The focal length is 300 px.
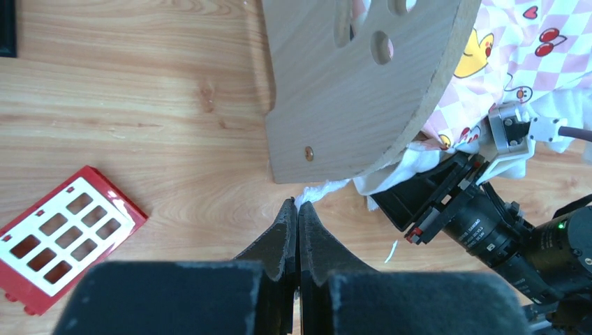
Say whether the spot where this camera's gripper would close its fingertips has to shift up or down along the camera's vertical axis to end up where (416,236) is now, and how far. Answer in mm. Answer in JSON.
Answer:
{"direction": "down", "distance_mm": 50}

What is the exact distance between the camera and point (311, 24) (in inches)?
8.72

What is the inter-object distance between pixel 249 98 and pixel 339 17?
0.528 ft

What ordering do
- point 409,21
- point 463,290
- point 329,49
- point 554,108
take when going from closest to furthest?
point 463,290, point 409,21, point 329,49, point 554,108

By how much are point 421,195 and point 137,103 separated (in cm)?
29.3

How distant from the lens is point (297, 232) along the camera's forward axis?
0.10 m

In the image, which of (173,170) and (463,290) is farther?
(173,170)

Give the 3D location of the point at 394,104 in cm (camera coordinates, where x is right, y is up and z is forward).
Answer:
(4.7, 3.4, 15.4)

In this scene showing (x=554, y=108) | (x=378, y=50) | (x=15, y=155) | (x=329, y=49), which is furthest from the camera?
(x=554, y=108)

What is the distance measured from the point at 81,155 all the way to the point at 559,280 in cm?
40.3

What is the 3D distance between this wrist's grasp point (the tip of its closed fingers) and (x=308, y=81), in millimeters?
120

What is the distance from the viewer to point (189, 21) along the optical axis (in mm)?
305

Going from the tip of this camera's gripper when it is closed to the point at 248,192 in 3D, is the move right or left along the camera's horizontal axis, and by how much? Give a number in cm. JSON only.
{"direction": "left", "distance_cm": 5.4}

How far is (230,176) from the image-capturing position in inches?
12.31

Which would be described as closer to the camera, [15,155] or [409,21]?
[409,21]

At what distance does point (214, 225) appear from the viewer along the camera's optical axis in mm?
303

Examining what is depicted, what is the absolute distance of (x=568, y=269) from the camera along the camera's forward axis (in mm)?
214

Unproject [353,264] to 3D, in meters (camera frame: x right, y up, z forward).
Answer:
(0.013, -0.023, 0.074)

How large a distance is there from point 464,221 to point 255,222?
0.675ft

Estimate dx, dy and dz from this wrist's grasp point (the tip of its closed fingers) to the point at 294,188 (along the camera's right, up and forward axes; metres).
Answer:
(-0.006, -0.003, 0.191)

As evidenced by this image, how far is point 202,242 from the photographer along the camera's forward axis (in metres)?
0.30

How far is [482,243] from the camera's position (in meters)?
0.28

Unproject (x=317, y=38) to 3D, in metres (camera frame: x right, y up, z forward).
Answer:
(0.011, 0.094, 0.214)

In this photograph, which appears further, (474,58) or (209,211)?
(209,211)

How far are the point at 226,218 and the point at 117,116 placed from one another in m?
0.14

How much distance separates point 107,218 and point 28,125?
0.10 meters

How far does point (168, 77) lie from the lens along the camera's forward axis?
0.29 meters
